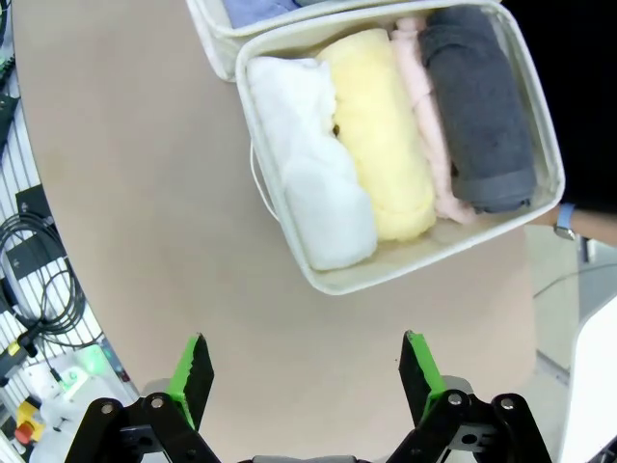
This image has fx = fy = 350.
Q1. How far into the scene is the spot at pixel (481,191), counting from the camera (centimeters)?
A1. Depth: 29.2 cm.

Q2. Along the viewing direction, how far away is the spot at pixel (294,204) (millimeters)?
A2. Looks like 309 mm.

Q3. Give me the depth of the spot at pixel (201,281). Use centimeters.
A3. Close to 40.2 cm.

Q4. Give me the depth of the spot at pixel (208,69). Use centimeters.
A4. Its depth is about 35.8 cm.

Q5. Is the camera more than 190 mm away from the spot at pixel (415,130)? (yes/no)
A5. yes

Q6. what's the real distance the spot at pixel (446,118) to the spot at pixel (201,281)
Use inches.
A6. approx 12.7 in

